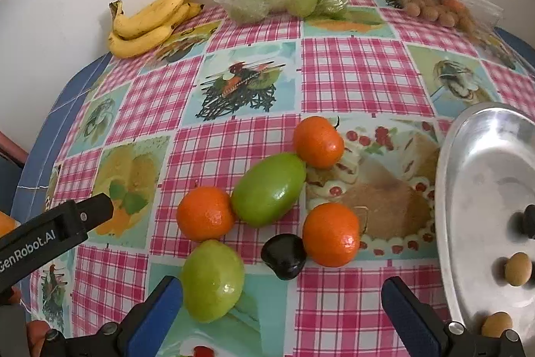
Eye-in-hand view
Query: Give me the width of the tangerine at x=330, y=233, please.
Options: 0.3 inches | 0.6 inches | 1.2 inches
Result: 1.2 inches
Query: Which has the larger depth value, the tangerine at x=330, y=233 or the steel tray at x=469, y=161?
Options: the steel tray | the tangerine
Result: the steel tray
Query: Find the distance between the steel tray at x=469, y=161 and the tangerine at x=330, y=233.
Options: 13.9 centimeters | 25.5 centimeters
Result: 13.9 centimeters
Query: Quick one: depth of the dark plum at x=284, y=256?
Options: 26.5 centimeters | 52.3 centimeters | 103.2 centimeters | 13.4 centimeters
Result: 13.4 centimeters
